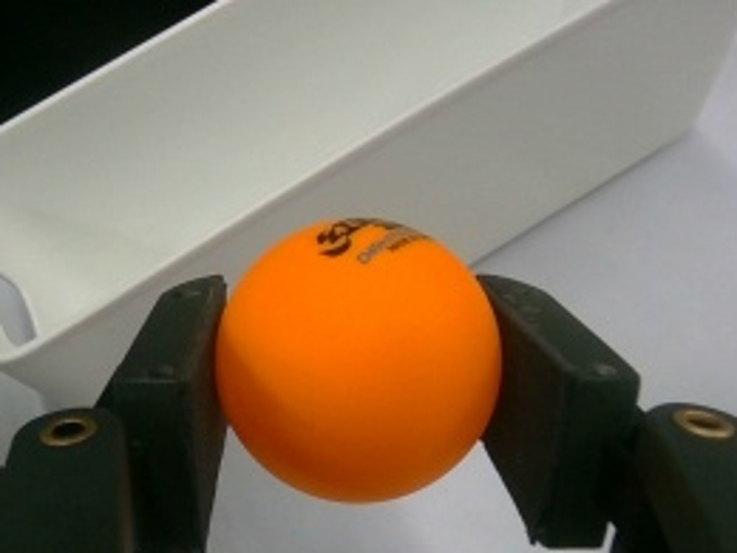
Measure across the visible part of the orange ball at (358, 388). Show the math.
Real size ~ 4.1 cm
Edges: (358, 219), (358, 500)
Size in pixels = 500 - 219 = 281 px
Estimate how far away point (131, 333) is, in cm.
17.6
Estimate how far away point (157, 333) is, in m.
0.087
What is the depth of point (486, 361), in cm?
8.7
